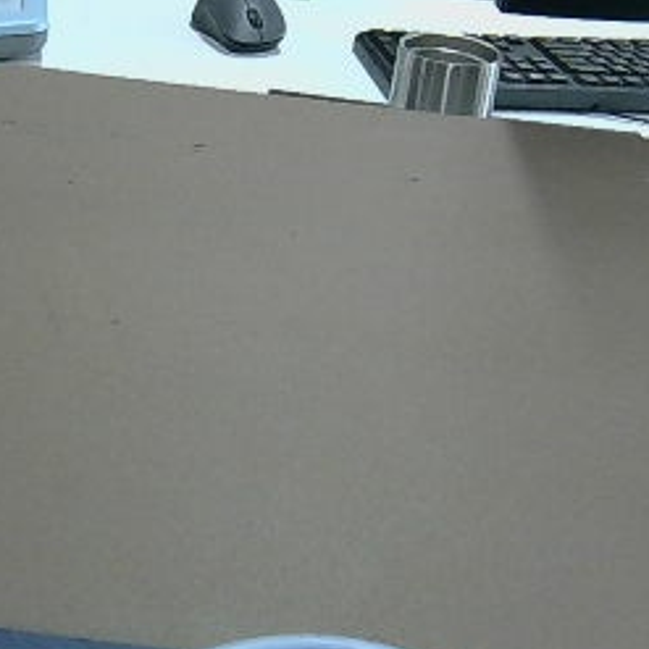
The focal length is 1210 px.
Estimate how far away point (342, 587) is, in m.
0.321
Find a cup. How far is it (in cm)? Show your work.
Pixel: (442, 69)
Edge pixels: (395, 68), (494, 79)
Apparent size = sqrt((494 - 395)^2 + (79 - 68)^2) = 100 px
Physical size: about 5.4 cm
Depth = focal length * physical size / apparent size = 1210 * 5.4 / 100 = 65.3 cm
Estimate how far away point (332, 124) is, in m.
0.611
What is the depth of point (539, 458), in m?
0.380
